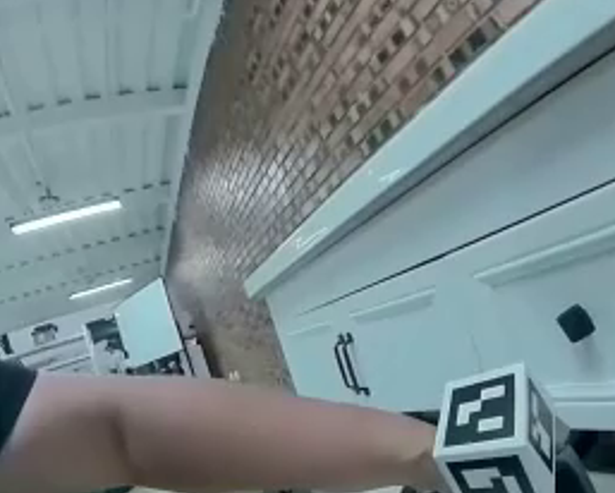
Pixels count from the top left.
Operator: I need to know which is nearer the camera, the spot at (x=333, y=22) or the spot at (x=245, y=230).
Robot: spot at (x=333, y=22)
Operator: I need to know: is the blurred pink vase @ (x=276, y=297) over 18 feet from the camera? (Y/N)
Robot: Not in this picture
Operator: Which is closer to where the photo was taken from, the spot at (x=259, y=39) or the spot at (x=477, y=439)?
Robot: spot at (x=477, y=439)
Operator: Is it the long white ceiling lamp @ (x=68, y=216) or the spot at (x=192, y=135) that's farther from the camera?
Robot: long white ceiling lamp @ (x=68, y=216)
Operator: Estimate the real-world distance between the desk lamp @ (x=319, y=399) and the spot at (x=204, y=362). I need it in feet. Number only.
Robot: No desk lamp in view
